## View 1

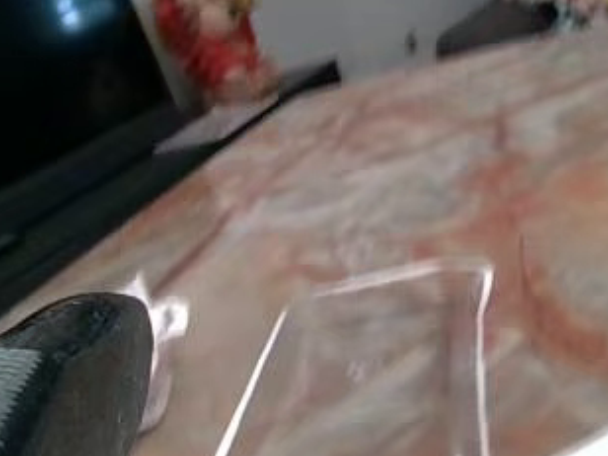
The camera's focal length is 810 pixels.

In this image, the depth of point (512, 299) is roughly 0.375 m.
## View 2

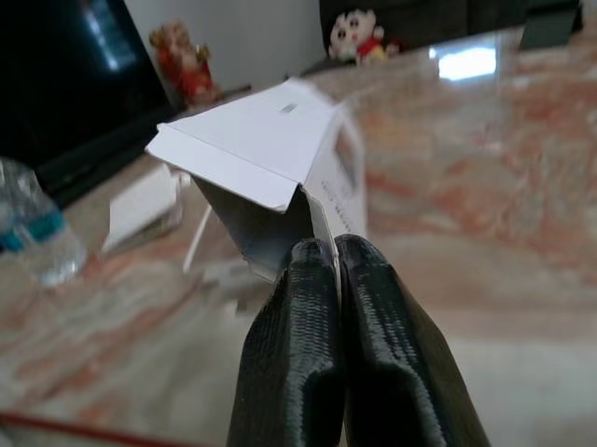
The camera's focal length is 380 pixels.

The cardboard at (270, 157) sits 0.133 m from the camera.
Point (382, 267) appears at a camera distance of 0.075 m.
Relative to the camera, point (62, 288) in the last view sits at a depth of 0.341 m.
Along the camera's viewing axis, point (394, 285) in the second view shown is 0.070 m out.
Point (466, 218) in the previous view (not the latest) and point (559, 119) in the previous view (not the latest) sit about 0.163 m from each other.
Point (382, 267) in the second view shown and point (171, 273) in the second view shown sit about 0.266 m from each other.
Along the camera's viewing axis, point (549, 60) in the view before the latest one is 0.769 m out.
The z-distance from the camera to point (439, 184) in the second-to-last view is 0.553 m.
